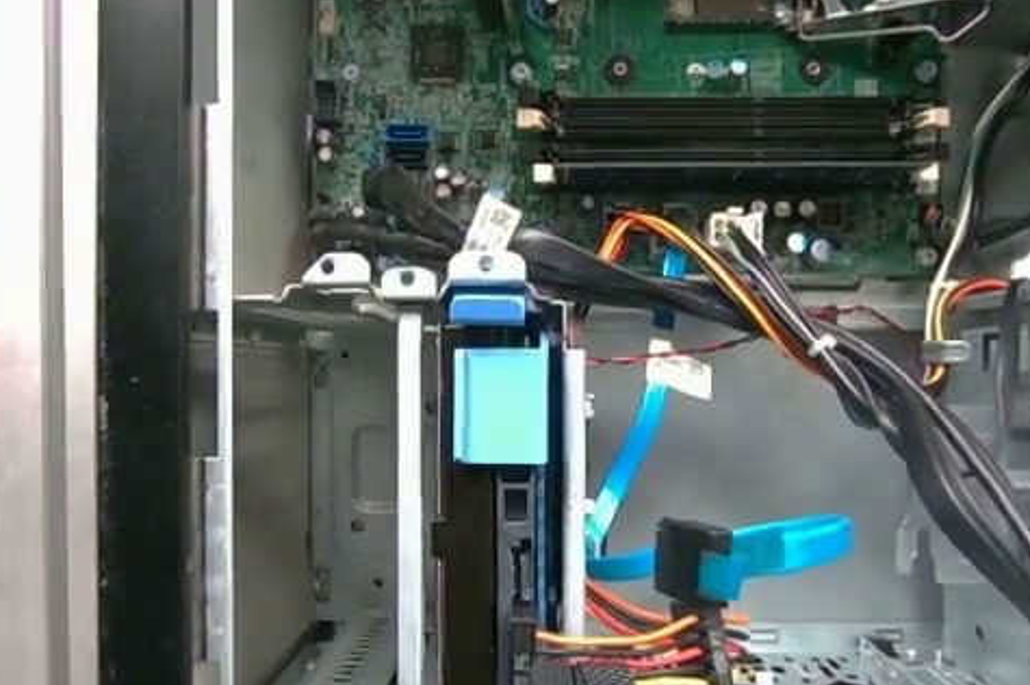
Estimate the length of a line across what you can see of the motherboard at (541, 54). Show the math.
Physical size: about 24.4 cm
Edge pixels: (314, 49), (943, 64)
Size in the image = sqrt((943 - 314)^2 + (64 - 49)^2) = 629 px
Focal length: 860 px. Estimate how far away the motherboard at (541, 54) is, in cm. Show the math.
Distance from the camera = focal length * physical size / size in the image = 860 * 24.4 / 629 = 33.4 cm
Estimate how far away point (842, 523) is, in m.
0.215
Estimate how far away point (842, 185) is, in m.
0.324
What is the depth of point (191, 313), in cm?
18.3
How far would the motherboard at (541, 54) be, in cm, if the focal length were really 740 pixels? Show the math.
Distance from the camera = focal length * physical size / size in the image = 740 * 24.4 / 629 = 28.7 cm
